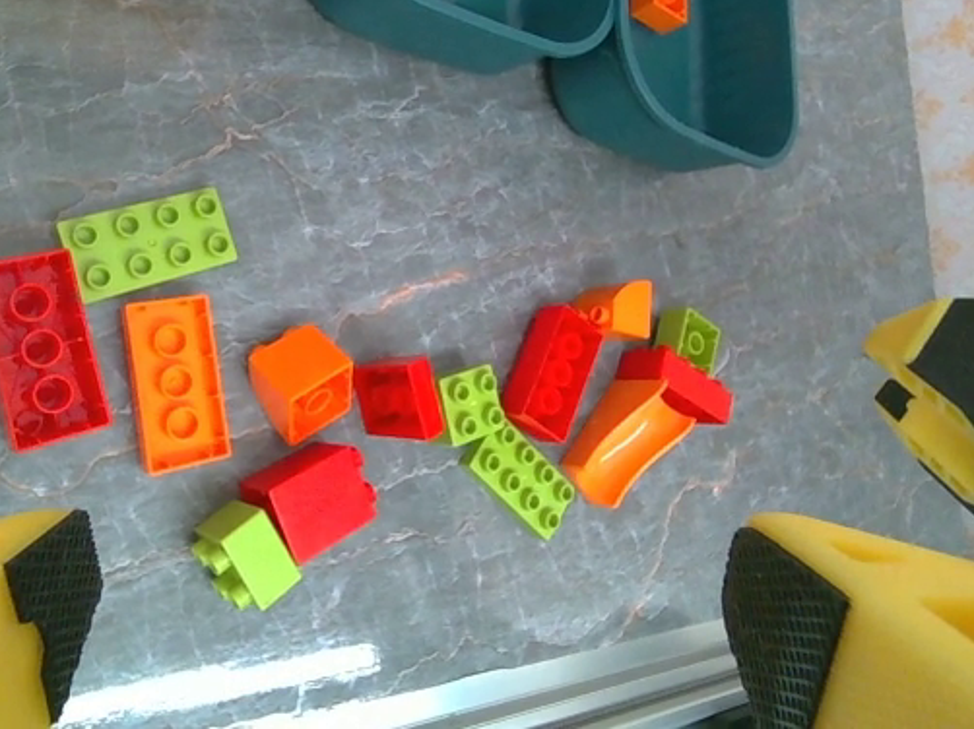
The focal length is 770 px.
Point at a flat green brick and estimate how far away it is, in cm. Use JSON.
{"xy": [150, 241], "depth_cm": 29.3}
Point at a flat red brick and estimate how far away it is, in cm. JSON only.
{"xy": [37, 349], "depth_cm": 26.0}
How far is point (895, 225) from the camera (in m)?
0.65
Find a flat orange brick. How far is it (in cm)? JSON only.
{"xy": [177, 382], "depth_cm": 29.2}
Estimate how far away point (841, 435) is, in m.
0.56
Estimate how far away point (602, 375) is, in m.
0.43
